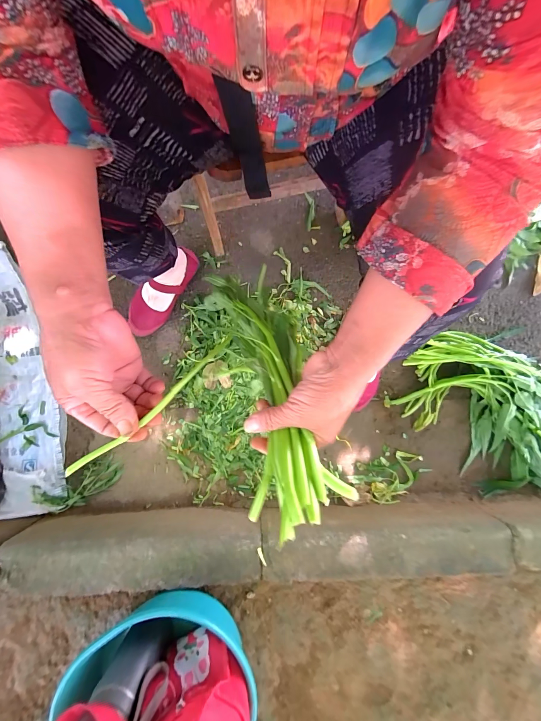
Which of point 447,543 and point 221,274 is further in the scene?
point 221,274

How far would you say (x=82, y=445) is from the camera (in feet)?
2.225

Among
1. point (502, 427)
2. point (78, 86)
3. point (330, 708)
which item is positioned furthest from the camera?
point (502, 427)

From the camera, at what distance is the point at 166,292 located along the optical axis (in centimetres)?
65.1

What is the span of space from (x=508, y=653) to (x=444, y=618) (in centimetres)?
13.8

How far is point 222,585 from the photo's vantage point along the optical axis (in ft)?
1.829

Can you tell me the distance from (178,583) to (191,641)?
9.1cm

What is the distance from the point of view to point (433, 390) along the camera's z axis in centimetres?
65.8

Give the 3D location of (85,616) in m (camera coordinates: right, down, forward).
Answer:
(-0.356, 0.494, 0.550)

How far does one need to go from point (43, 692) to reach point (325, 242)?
1.108m

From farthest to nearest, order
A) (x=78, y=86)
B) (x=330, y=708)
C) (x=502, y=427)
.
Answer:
(x=502, y=427)
(x=330, y=708)
(x=78, y=86)

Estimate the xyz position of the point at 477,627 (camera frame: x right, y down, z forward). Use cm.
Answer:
(41.1, 53.0, 56.3)

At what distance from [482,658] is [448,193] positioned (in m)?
0.842

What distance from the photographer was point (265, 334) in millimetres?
357

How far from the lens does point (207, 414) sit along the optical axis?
67.9 centimetres

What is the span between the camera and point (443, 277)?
0.728 feet

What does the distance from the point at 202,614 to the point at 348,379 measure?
543 millimetres

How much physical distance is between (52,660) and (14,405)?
521 mm

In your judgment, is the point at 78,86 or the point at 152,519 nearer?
the point at 78,86

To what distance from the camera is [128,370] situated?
0.287 meters

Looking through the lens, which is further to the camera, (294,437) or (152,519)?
(152,519)

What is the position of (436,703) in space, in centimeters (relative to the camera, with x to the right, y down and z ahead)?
(32.0, 66.4, 54.8)

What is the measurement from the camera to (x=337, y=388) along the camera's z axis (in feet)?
0.810
